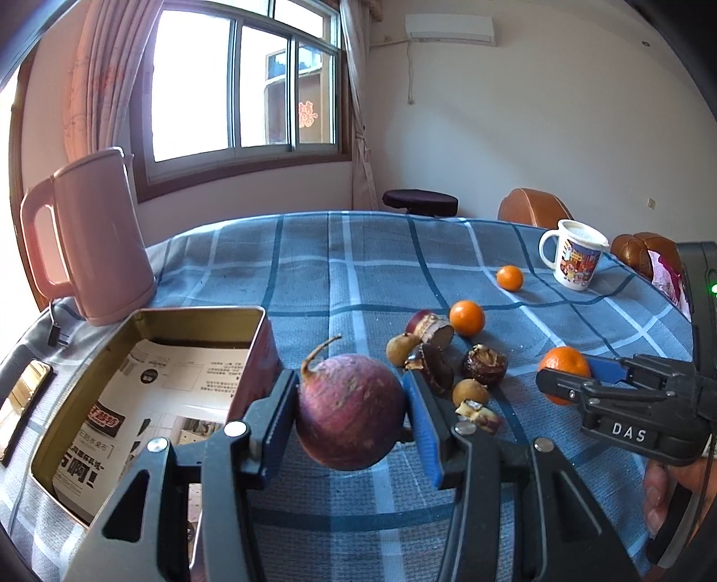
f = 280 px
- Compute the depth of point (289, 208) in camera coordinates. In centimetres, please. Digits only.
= 165.0
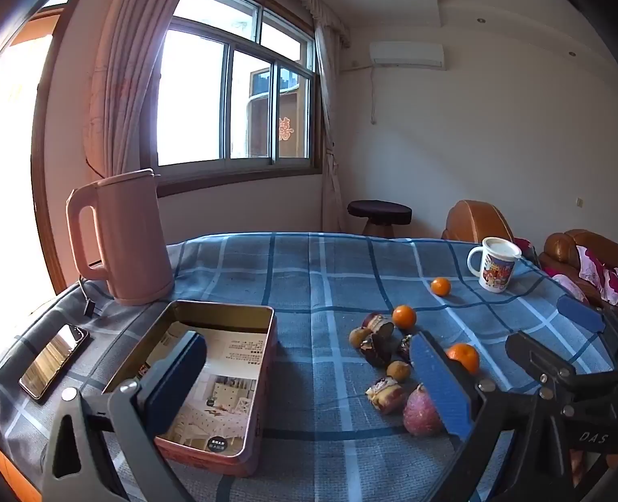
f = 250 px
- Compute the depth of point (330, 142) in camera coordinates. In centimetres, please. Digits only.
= 231.6
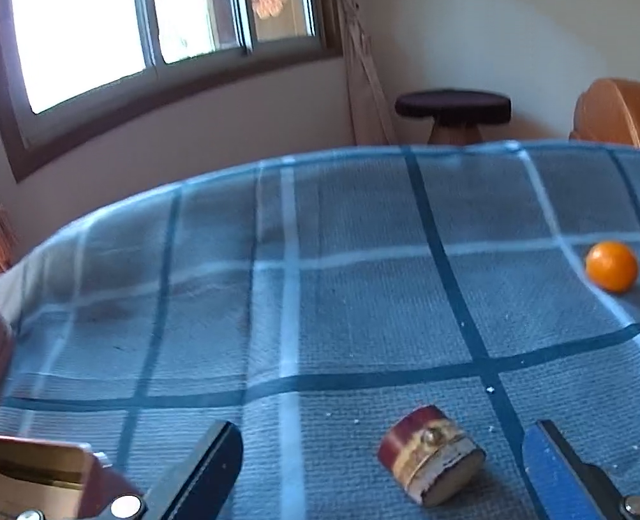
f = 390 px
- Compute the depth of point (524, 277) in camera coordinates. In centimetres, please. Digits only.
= 23.7
